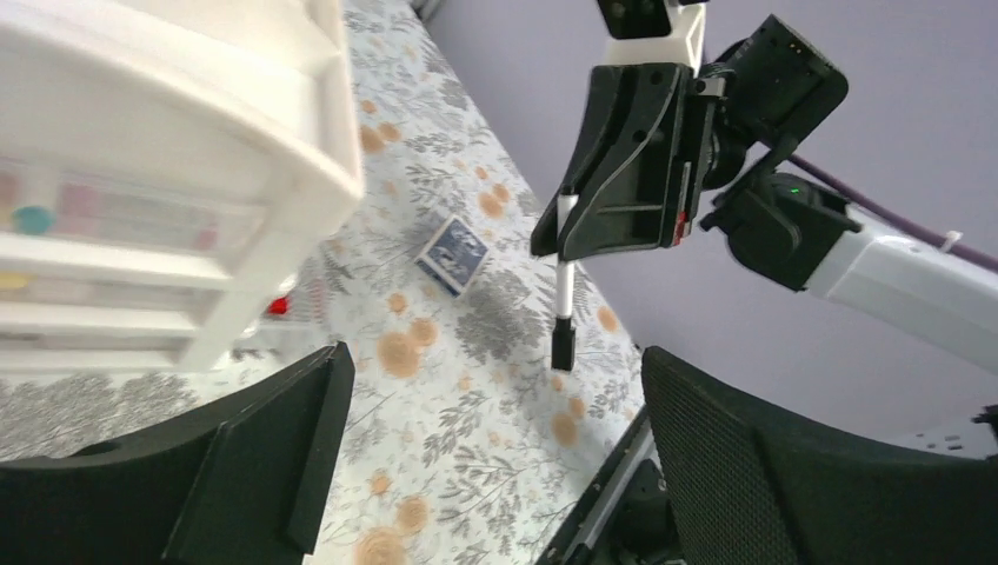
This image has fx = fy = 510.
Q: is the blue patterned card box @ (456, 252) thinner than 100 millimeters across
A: yes
